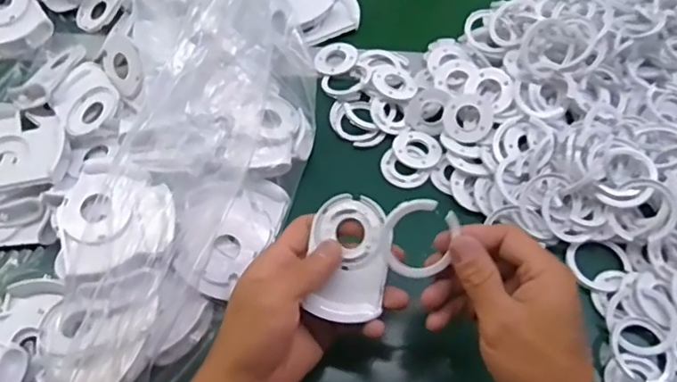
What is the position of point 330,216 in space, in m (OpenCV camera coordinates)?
(-0.006, 0.018, 0.391)

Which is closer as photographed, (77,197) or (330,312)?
(330,312)

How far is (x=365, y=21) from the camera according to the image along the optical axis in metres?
0.785

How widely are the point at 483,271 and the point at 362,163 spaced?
0.203 m

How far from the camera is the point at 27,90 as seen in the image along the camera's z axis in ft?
1.704

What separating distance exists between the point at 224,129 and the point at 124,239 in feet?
0.375

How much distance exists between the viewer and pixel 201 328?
424 mm

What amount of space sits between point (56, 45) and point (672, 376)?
0.641 m

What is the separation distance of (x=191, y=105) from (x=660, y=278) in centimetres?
39.8

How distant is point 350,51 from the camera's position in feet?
1.850

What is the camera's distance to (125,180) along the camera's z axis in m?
0.440

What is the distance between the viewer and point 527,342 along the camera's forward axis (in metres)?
0.316

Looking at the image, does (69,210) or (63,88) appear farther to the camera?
(63,88)

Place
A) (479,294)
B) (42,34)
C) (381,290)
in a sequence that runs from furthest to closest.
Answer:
(42,34), (381,290), (479,294)

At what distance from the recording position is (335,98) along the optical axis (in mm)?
537

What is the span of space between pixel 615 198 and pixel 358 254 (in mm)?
222

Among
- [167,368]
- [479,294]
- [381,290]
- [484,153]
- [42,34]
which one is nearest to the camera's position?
[479,294]

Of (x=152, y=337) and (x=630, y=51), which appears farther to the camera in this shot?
(x=630, y=51)

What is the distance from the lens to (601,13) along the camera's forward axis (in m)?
0.498

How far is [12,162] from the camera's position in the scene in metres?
0.490

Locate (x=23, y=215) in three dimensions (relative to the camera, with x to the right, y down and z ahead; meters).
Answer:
(-0.267, 0.021, 0.472)

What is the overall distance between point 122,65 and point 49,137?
0.093 m

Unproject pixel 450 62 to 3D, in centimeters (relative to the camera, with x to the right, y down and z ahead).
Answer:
(10.6, -12.1, 52.6)
